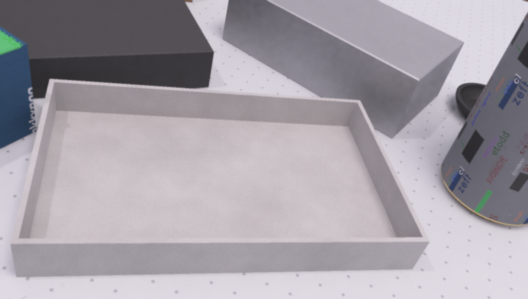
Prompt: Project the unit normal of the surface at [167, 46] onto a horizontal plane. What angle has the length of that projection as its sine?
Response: 0 degrees

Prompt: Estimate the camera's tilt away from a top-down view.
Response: 50 degrees

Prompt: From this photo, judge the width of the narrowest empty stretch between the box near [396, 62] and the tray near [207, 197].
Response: 13 mm

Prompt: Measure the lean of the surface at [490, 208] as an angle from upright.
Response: 0 degrees

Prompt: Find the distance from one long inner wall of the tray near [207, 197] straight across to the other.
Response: 113 mm

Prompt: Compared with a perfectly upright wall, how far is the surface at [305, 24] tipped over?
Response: 1 degree

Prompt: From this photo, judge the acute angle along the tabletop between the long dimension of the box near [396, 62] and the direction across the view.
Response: 38 degrees

